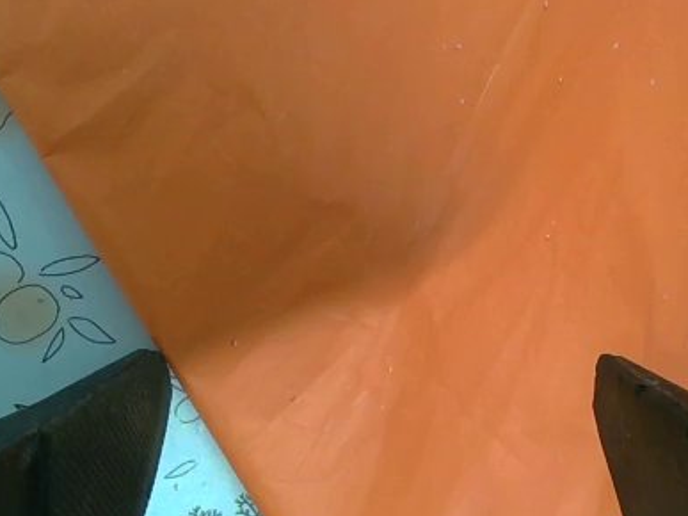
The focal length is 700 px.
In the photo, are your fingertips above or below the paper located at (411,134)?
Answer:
Below
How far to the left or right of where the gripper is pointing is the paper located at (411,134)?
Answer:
Right 0.008 m
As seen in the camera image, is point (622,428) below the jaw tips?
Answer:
Yes
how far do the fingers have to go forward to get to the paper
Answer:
About 0.054 m
